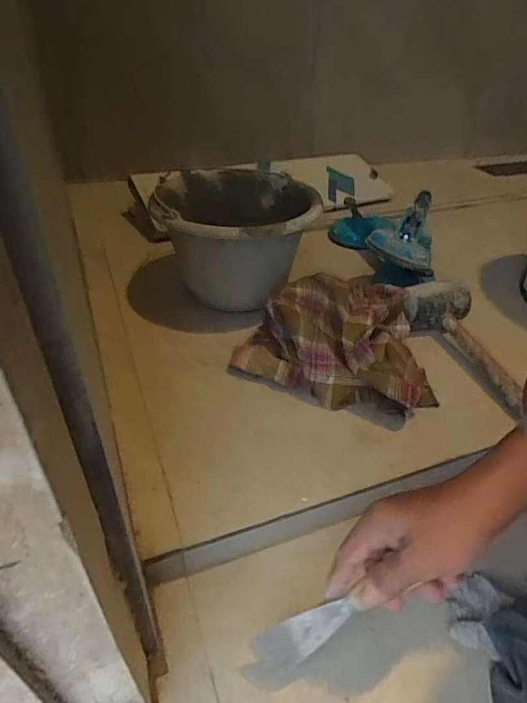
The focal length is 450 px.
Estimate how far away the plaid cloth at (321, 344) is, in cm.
62.6
